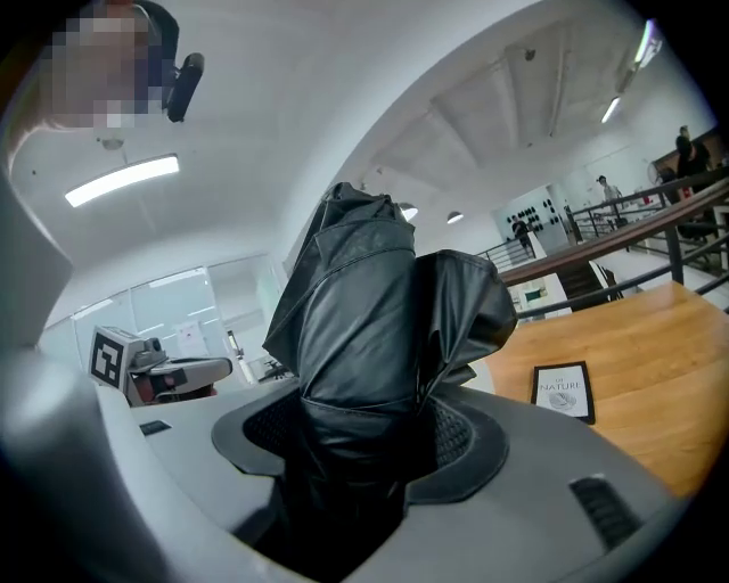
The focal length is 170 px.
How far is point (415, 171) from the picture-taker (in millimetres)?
3898

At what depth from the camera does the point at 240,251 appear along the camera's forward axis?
6.745 feet

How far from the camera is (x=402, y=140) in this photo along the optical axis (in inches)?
111.03

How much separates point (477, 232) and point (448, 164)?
2.894m

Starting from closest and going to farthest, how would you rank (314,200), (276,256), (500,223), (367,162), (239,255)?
(367,162) < (314,200) < (239,255) < (276,256) < (500,223)

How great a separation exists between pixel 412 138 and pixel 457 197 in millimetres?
3512

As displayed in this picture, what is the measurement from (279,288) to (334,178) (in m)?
1.722

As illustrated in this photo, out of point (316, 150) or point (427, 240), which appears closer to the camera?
point (316, 150)

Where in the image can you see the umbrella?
(366, 341)

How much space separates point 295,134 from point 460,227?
20.686 feet

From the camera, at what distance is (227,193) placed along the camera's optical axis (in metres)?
1.984

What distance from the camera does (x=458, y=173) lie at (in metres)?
4.464

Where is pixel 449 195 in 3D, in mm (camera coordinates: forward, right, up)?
(5483, 3097, 3435)

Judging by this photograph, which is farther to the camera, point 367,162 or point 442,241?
point 442,241

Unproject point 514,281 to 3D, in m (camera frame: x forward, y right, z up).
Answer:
(0.685, 0.730, 0.034)

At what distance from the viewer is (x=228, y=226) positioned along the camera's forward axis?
6.604 feet

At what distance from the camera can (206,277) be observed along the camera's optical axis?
5.722 feet

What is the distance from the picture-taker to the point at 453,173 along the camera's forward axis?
14.420 feet
